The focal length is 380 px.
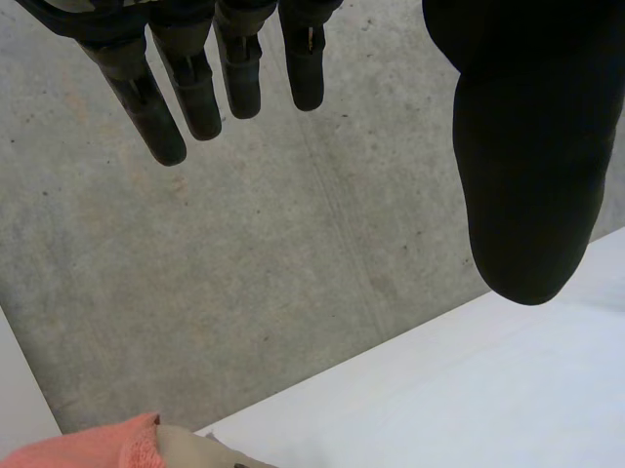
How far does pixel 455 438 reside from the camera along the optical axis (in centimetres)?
41.3

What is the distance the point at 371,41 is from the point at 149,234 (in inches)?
21.04

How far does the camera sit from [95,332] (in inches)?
25.01

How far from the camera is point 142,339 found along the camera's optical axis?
65.0 centimetres

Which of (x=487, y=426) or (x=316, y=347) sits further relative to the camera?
(x=316, y=347)

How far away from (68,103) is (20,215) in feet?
0.646

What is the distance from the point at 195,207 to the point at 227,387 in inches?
12.79

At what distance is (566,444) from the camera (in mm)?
354

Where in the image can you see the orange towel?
(87, 448)

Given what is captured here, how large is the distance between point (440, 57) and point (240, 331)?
25.39 inches

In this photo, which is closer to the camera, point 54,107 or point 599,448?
point 599,448

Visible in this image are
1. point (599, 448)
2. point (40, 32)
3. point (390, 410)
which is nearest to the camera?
point (599, 448)

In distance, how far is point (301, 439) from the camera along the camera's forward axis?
523 millimetres

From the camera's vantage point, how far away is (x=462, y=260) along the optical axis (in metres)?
0.765

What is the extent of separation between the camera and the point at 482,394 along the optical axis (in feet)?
1.531

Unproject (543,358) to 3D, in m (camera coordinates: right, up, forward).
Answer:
(0.296, -0.156, 0.490)

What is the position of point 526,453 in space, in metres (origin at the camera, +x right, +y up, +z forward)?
(0.202, -0.206, 0.360)

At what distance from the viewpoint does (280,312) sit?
696 mm
